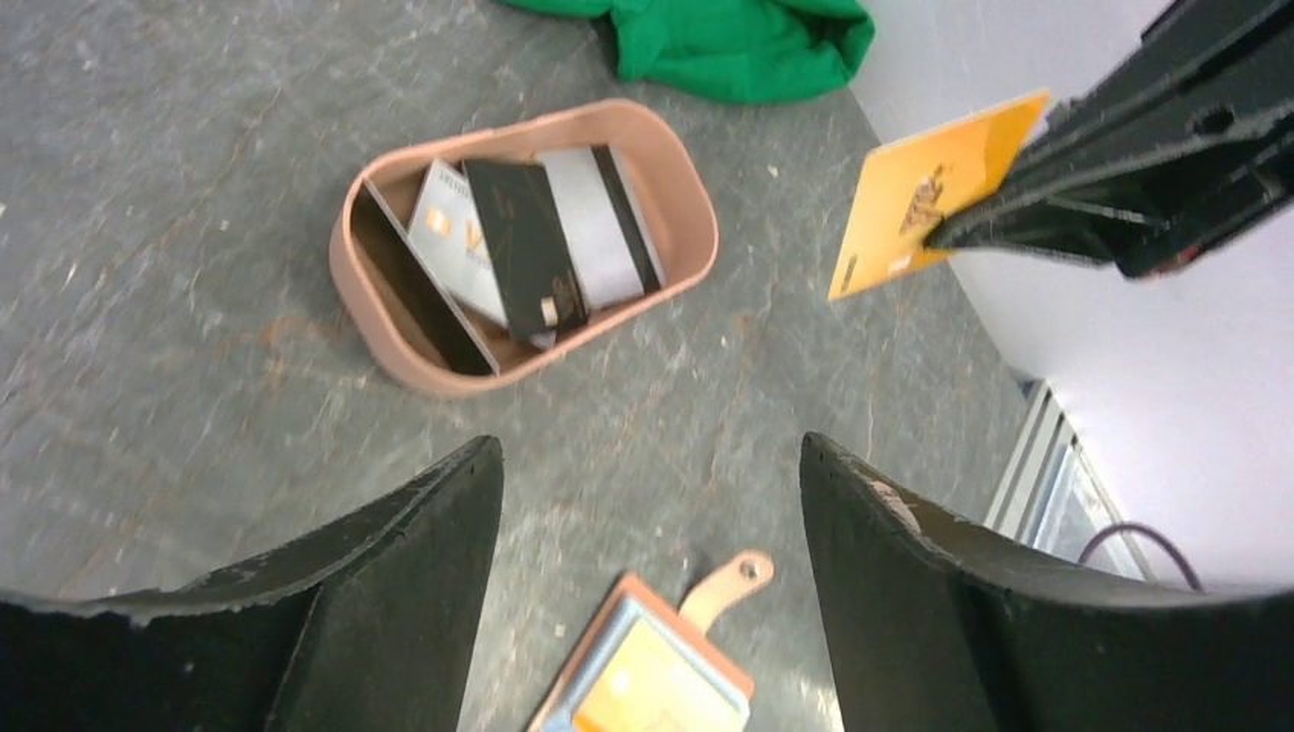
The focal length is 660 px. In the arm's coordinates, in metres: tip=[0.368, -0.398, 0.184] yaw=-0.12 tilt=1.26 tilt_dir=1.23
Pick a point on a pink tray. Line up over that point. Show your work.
Pink tray: pixel (617, 122)
Going straight down, the gripper lands at: (432, 512)
Gap right in the image ≈ 0.066 m
Gap up in the image ≈ 0.203 m
Image right, in the arm's axes = (cos(yaw), sin(yaw)) = (cos(-0.12), sin(-0.12)) = (0.993, -0.120)
Image up, in the arm's axes = (-sin(yaw), cos(yaw)) = (0.120, 0.993)
Move = gap right × image right + gap up × image up = 0.066 × (0.993, -0.120) + 0.203 × (0.120, 0.993) = (0.090, 0.194) m
New position = tip + move = (0.368, -0.398) + (0.090, 0.194) = (0.458, -0.204) m
Distance to move = √(0.090² + 0.194²) = 0.214 m
Lined up before moving (within 0.02 m)? 0.214 ≥ 0.02, so no
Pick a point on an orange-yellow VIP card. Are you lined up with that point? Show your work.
Orange-yellow VIP card: pixel (940, 168)
Going straight down, the gripper lands at: (432, 512)
Gap right in the image ≈ 0.079 m
Gap up in the image ≈ 0.085 m
Image right, in the arm's axes = (cos(yaw), sin(yaw)) = (cos(-0.12), sin(-0.12)) = (0.993, -0.120)
Image up, in the arm's axes = (-sin(yaw), cos(yaw)) = (0.120, 0.993)
Move = gap right × image right + gap up × image up = 0.079 × (0.993, -0.120) + 0.085 × (0.120, 0.993) = (0.089, 0.075) m
New position = tip + move = (0.368, -0.398) + (0.089, 0.075) = (0.457, -0.323) m
Distance to move = √(0.089² + 0.075²) = 0.116 m
Lined up (within 0.02 m)? 0.116 ≥ 0.02, so no
